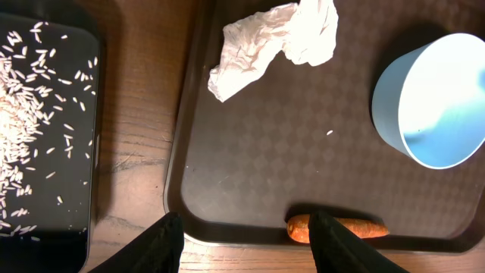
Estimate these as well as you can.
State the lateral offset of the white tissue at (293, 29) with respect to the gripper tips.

Relative to the jaws, the side-to-side position of the white tissue is 3.7 centimeters right.

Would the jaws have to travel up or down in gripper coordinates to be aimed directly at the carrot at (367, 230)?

In the end effector's frame, the vertical direction toward the carrot at (367, 230) is down.

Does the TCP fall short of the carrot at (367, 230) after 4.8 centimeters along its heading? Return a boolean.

True

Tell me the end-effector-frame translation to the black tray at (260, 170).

Measured from the fingertips in the tool frame, the black tray at (260, 170) lies 1.6 centimeters right, 5.8 centimeters down and 12.5 centimeters forward.

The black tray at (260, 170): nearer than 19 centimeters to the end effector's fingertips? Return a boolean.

True

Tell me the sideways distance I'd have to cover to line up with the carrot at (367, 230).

For the fingers to line up with the carrot at (367, 230), the hand should shift 13.2 centimeters right.

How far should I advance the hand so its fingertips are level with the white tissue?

Measured along the approach axis, the fingertips are short of the white tissue by 12.5 centimeters.

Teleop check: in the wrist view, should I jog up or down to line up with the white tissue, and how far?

In tool coordinates, the vertical delta from the gripper's pointing axis to the white tissue is 6.4 centimeters up.

